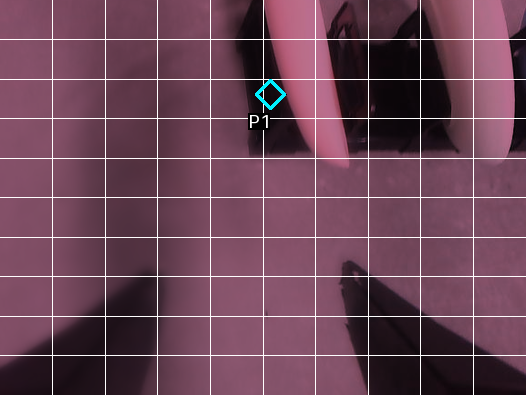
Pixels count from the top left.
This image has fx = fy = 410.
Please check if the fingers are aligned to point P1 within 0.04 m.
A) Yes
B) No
A)
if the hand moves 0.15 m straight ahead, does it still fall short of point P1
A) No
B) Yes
B)
